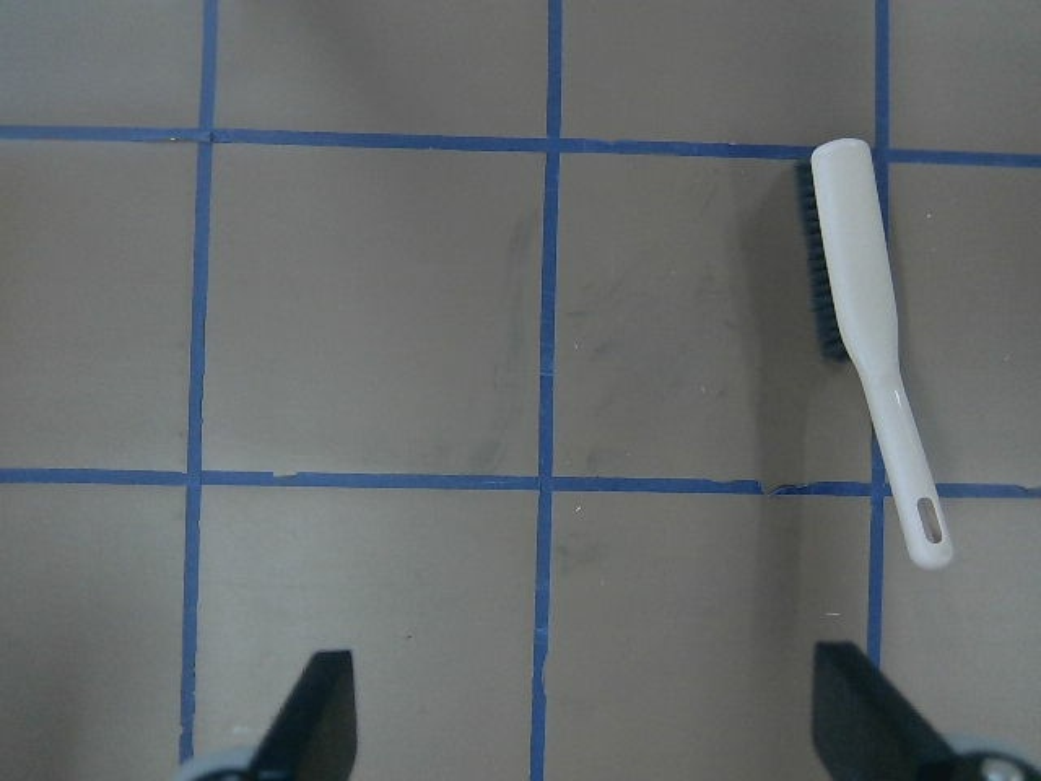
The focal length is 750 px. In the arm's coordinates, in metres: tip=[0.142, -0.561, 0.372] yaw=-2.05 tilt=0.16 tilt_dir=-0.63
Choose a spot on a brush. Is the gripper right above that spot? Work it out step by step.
Brush: pixel (862, 308)
Where the gripper would land: (531, 506)
Offset right in the picture ≈ 0.215 m
Offset up in the picture ≈ 0.128 m
Picture right, in the arm's axes = (cos(yaw), sin(yaw)) = (cos(-2.05), sin(-2.05)) = (-0.461, -0.887)
Picture up, in the arm's axes = (-sin(yaw), cos(yaw)) = (0.887, -0.461)
Move = offset right * picture right + offset up * picture up = 0.215 * (-0.461, -0.887) + 0.128 * (0.887, -0.461) = (0.014, -0.250) m
Target = tip + move = (0.142, -0.561) + (0.014, -0.250) = (0.156, -0.811) m
Distance to move = sqrt(0.014^2 + (-0.250)^2) = 0.250 m
Lined up (within 0.02 m)? 0.250 >= 0.02, so no
